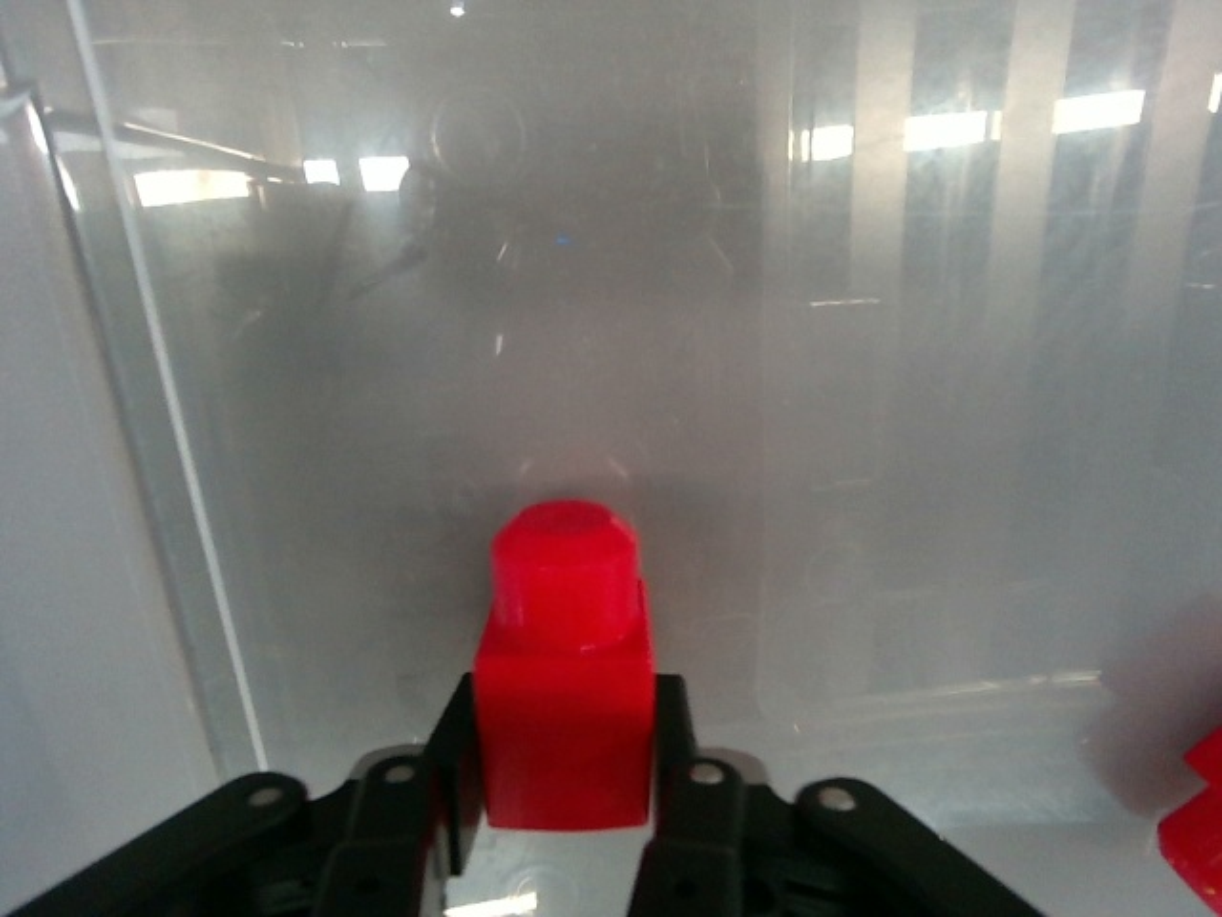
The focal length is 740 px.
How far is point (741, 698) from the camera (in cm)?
17.2
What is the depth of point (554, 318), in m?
0.14
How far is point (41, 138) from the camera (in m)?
0.13
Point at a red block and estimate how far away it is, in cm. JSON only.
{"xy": [566, 648], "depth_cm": 12.9}
